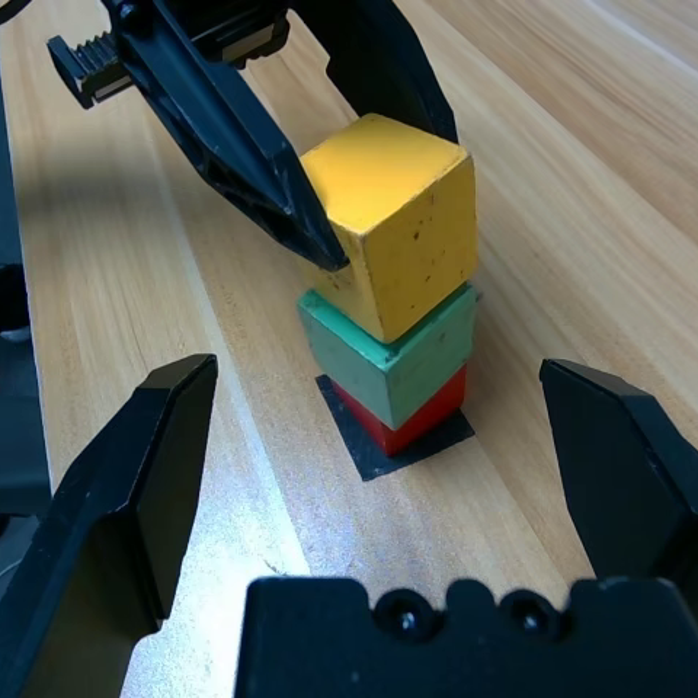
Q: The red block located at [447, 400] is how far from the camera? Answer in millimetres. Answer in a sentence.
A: It's roughly 222 millimeters from the lens.
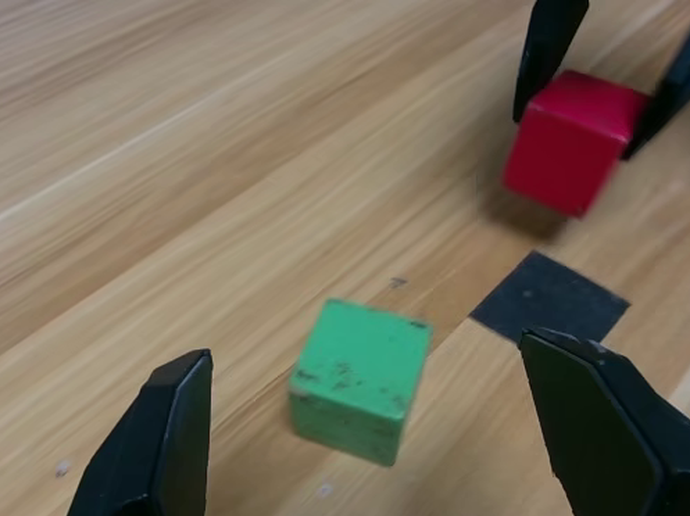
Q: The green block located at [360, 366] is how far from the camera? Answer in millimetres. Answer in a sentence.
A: It's roughly 174 millimeters from the lens.
